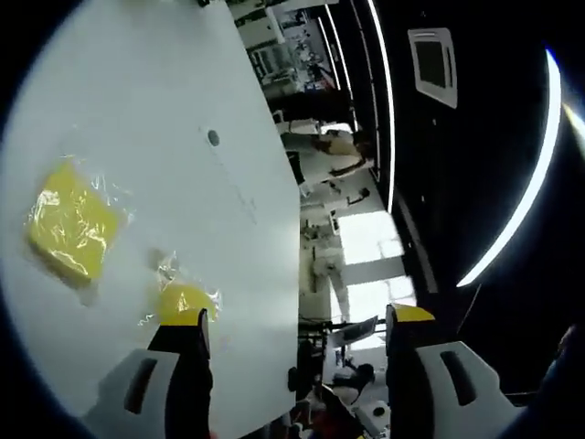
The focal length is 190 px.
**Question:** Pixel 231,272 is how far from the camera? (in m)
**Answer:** 0.38 meters

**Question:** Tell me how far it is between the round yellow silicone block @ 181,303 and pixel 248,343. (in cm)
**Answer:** 25 centimeters

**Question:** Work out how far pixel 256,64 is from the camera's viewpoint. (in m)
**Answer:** 2.21 meters

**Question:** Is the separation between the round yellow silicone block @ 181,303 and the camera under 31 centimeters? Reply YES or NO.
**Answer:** YES

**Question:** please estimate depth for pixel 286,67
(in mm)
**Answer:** 2273 millimeters

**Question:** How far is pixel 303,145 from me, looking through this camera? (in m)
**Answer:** 1.91 meters

